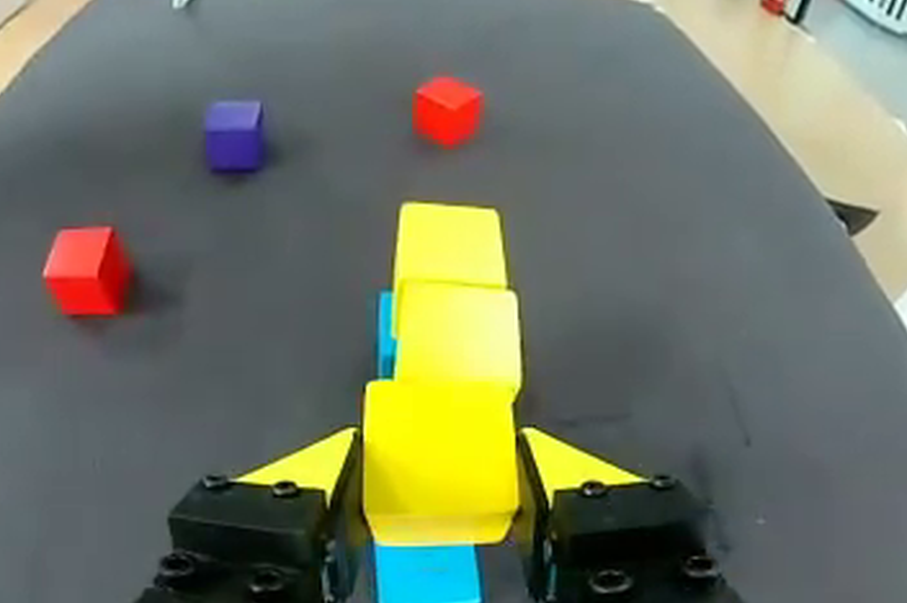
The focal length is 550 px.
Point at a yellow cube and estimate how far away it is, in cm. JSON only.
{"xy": [457, 333], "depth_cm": 13.2}
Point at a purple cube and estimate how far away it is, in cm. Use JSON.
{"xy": [233, 127], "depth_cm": 27.8}
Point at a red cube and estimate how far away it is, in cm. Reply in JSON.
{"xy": [86, 271], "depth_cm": 19.6}
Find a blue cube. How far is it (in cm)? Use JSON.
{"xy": [423, 581], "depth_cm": 13.8}
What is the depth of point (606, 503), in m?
0.076
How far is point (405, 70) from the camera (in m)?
0.399
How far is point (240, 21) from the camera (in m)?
0.437
